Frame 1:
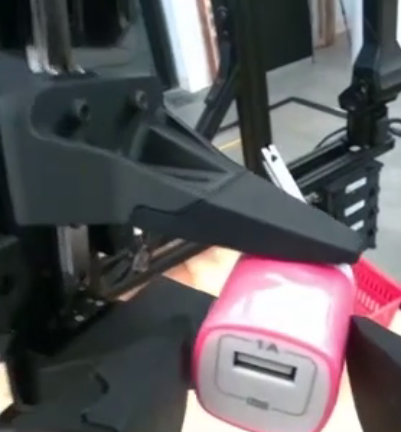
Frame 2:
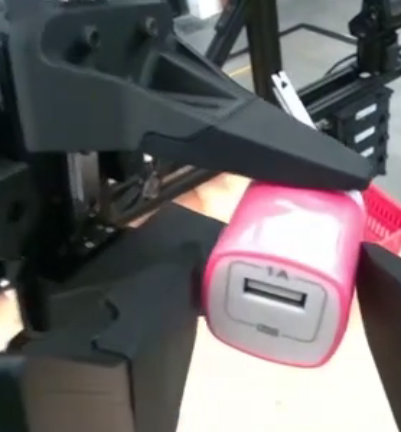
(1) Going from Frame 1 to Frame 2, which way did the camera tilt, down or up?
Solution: down
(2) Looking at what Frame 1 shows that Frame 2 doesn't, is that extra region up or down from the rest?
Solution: up
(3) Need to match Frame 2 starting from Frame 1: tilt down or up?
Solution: down
